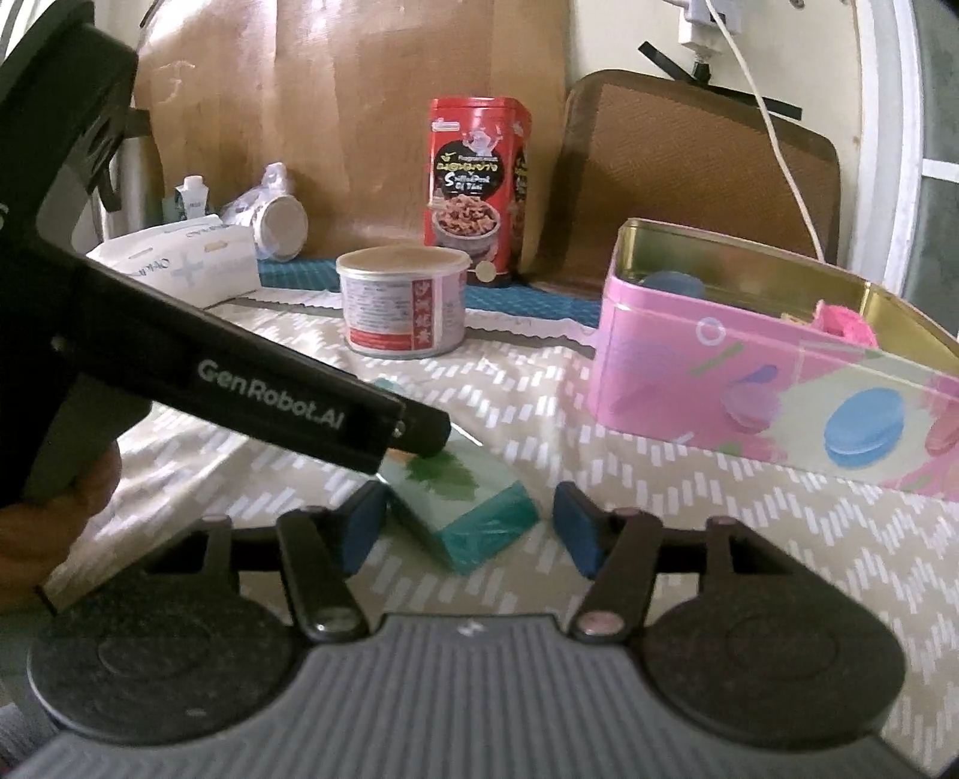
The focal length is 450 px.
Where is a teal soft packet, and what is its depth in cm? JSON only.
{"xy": [464, 501], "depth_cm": 12.7}
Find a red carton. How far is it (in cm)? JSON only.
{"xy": [478, 136], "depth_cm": 37.2}
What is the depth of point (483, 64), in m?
0.433
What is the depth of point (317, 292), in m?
0.388
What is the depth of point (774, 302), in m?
0.393
